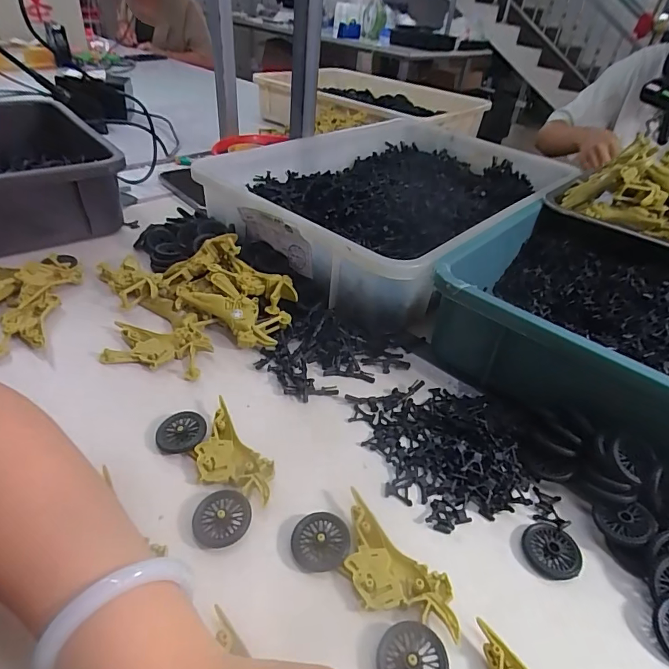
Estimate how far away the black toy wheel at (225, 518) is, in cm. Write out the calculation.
Edges: (192, 518), (251, 518)
Real size ≈ 4.0 cm
Size in the image = 251 − 192 = 59 px
Focal length ≈ 450 px
Distance from the camera = focal length × real size ÷ size in the image = 450 × 4.0 ÷ 59 = 30.5 cm
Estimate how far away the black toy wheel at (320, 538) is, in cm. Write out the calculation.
Edges: (320, 511), (320, 572)
Real size ≈ 4.0 cm
Size in the image = 572 − 511 = 61 px
Distance from the camera = focal length × real size ÷ size in the image = 450 × 4.0 ÷ 61 = 29.5 cm
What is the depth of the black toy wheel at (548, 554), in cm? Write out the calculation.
Edges: (522, 551), (580, 551)
Real size ≈ 4.0 cm
Size in the image = 580 − 522 = 58 px
Distance from the camera = focal length × real size ÷ size in the image = 450 × 4.0 ÷ 58 = 31.0 cm
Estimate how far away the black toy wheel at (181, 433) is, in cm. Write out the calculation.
Edges: (155, 433), (206, 433)
Real size ≈ 4.0 cm
Size in the image = 206 − 155 = 51 px
Distance from the camera = focal length × real size ÷ size in the image = 450 × 4.0 ÷ 51 = 35.3 cm
